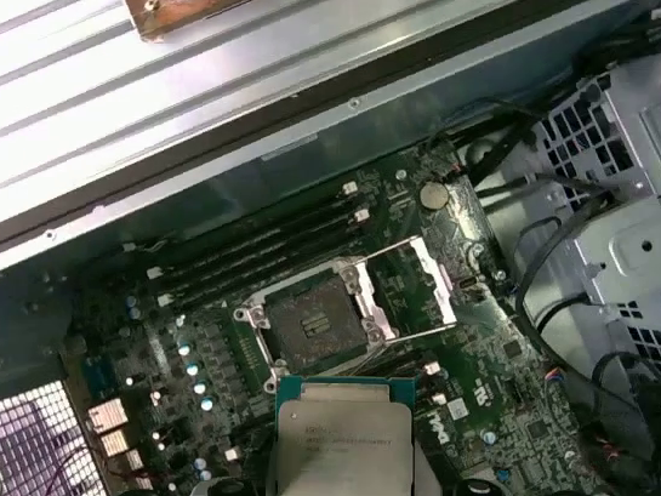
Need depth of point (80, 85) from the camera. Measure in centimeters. 37.5 centimeters or so.
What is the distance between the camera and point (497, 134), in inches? The camera is 14.6 inches from point (497, 134).
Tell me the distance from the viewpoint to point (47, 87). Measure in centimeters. About 37.4 centimeters from the camera.
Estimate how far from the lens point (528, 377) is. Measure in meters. Roughly 0.342 meters.
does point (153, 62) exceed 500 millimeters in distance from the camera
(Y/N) N.
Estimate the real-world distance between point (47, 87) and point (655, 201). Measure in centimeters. roughly 42.8 centimeters
